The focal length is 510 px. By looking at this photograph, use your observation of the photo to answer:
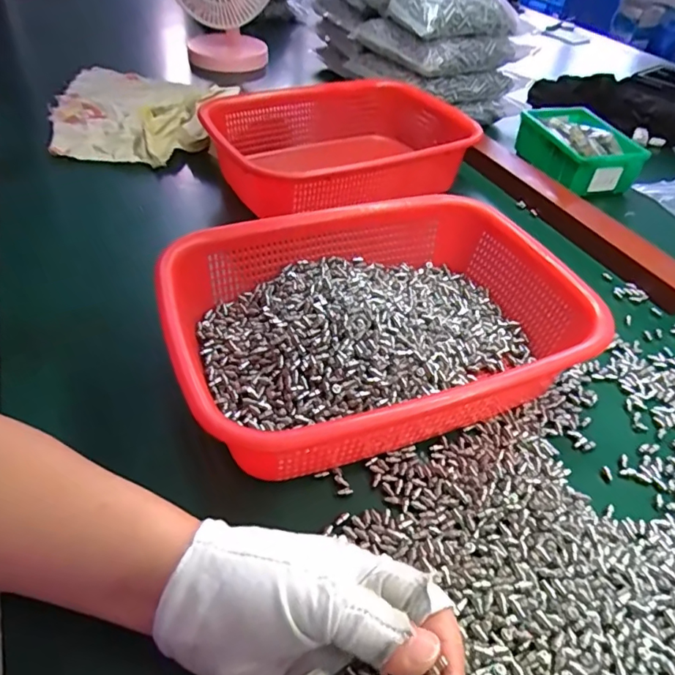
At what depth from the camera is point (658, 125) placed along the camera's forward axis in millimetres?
742

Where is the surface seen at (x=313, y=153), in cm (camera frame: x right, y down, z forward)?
(-3.2, -24.6, 67.5)

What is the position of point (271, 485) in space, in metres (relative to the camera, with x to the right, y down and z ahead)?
(-0.041, 0.092, 0.314)

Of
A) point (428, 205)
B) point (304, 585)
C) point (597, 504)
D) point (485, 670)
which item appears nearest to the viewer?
point (304, 585)

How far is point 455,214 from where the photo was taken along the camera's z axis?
1.427 ft

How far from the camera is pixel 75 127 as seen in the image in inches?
25.27

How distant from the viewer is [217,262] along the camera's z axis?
15.27 inches

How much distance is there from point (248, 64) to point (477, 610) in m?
0.93

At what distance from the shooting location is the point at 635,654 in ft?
0.84

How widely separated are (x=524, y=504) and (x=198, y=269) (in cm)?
27.6

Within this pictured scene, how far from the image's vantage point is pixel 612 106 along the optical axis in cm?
81.5

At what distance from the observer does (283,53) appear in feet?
3.89

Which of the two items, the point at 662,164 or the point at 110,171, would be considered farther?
the point at 662,164

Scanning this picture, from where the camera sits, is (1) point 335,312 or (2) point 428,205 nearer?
(1) point 335,312

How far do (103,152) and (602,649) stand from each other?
65.4cm

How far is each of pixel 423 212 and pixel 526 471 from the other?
0.23m

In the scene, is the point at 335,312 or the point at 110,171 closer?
the point at 335,312

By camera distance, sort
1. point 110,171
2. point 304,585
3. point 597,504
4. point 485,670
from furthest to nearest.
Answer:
point 110,171
point 597,504
point 485,670
point 304,585

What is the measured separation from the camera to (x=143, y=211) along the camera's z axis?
63.9 centimetres

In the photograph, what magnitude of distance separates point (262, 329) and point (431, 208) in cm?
18.2

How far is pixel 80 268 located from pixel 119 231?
0.292 ft

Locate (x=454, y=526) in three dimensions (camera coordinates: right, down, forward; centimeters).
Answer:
(6.9, 11.2, 29.9)

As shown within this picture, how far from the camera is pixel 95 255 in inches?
27.04
